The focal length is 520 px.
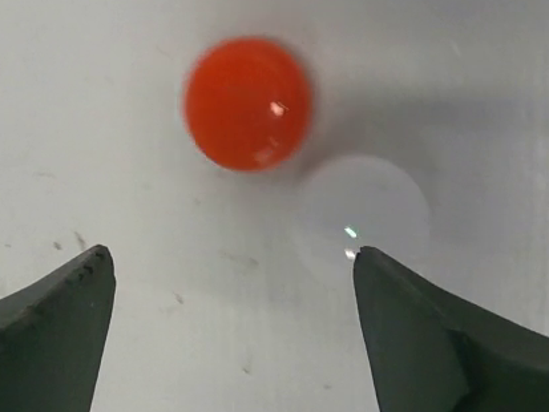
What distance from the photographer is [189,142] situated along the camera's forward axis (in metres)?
0.219

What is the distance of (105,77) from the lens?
8.95 inches

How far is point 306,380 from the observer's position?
22.4 centimetres

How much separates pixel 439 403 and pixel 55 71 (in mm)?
219

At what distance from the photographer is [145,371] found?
0.255 meters

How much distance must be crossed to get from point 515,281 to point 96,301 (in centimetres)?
14.1

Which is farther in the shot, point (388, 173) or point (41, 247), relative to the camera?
point (41, 247)

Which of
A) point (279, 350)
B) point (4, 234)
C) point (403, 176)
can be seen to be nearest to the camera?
point (403, 176)

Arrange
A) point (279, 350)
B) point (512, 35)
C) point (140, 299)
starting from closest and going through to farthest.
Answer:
point (512, 35), point (279, 350), point (140, 299)

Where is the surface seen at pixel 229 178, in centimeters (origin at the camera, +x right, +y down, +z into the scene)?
(-1.9, -1.1, 21.6)

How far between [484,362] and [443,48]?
129mm

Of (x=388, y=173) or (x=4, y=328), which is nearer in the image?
(x=4, y=328)

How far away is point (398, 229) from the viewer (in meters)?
0.195

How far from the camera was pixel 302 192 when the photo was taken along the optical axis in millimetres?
206

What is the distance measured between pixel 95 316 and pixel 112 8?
0.487ft

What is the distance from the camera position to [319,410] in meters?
0.225

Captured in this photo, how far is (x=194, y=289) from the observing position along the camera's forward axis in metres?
0.234

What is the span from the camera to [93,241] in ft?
0.817

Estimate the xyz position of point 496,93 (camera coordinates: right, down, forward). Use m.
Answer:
(0.074, -0.037, 0.176)

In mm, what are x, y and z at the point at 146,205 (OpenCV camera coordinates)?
(-59, 0, 234)

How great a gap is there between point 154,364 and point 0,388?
0.183 metres

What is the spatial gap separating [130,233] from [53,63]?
8.8cm

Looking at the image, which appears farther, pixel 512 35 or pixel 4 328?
pixel 512 35
